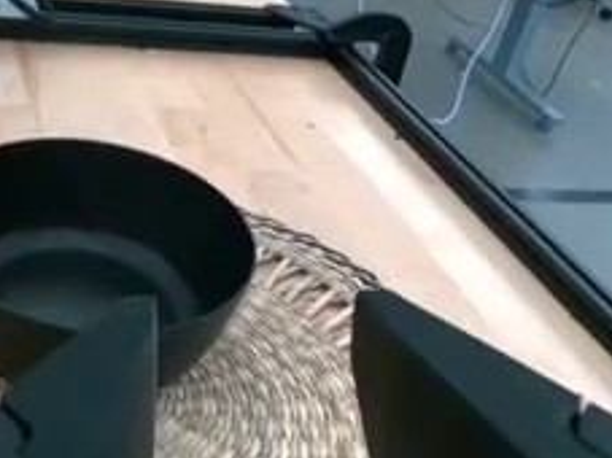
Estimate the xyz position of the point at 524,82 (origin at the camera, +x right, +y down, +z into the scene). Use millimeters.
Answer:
(793, -550, 3359)

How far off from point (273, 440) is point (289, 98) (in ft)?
1.315

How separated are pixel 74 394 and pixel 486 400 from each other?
0.035 meters

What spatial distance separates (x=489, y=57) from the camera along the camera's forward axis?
3440mm

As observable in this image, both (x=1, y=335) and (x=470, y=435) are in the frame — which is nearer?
(x=470, y=435)

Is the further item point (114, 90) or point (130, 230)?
point (114, 90)

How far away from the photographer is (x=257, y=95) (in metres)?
0.739

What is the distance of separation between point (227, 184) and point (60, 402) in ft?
1.741

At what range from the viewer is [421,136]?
2.382 feet

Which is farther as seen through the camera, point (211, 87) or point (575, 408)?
point (211, 87)

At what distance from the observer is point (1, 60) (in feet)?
2.202

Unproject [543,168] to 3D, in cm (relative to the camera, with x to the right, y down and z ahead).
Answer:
(73.5, -19.8, 289.6)

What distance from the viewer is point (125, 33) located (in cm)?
75.0

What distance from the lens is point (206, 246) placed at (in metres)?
0.471

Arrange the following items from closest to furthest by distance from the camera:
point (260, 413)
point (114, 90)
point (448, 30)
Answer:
point (260, 413), point (114, 90), point (448, 30)

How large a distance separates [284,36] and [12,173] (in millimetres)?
429

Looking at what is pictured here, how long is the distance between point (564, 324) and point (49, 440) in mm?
534

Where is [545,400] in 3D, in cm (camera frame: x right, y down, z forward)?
(2.0, 1.4, 7.9)

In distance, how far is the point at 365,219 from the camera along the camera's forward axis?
610 mm

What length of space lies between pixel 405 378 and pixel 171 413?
12.99 inches

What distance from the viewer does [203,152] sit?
632mm

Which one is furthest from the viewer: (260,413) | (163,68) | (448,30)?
(448,30)

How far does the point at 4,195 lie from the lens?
0.446m
